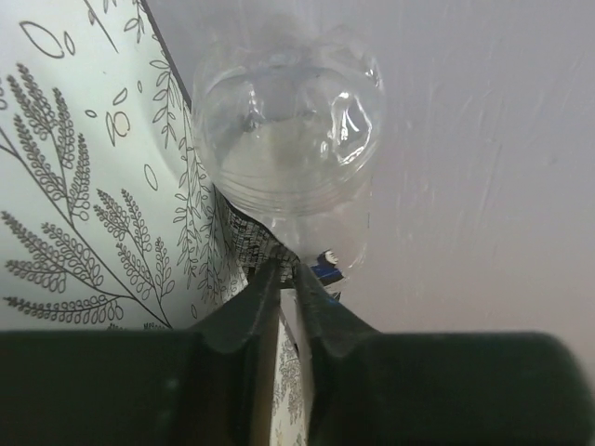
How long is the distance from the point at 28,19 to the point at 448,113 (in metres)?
0.139

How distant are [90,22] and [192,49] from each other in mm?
48

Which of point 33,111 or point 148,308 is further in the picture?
point 148,308

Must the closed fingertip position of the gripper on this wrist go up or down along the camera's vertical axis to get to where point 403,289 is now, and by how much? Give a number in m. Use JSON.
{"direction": "down", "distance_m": 0.025}

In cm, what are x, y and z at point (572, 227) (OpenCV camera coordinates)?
(14.7, 0.0, 18.8)

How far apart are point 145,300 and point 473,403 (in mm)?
87

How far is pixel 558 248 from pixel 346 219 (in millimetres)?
143

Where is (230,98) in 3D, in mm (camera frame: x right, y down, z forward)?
(-19, -40, 113)

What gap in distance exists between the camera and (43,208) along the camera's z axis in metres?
0.069

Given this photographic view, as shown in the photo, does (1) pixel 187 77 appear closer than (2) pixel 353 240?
Yes

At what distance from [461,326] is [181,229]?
9.64 inches

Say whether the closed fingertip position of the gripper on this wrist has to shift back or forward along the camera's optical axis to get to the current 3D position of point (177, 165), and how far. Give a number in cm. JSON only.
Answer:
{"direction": "back", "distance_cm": 3.4}

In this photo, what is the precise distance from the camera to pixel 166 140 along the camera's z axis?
11.0 cm

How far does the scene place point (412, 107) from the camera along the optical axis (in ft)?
0.482

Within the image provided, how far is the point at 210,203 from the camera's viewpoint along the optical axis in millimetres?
136

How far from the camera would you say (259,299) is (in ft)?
0.332

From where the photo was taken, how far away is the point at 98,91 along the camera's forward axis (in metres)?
0.083

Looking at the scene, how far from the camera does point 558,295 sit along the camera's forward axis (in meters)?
0.235

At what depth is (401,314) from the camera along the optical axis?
0.895ft

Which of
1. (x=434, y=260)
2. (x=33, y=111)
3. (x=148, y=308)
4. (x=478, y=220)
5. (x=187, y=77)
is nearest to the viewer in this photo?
(x=33, y=111)

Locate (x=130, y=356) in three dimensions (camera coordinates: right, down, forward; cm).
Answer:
(-1.4, 1.1, 3.2)

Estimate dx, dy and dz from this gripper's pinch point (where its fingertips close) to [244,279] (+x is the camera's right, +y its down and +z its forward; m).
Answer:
(-0.020, 0.006, 0.018)

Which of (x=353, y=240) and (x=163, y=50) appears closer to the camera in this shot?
(x=163, y=50)

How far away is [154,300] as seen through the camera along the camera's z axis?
101 millimetres

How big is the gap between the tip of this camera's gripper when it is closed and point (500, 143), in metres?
0.107

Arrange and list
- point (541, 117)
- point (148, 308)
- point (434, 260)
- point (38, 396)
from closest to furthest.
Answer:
point (38, 396) → point (148, 308) → point (541, 117) → point (434, 260)

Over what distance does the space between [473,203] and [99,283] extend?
17.1 cm
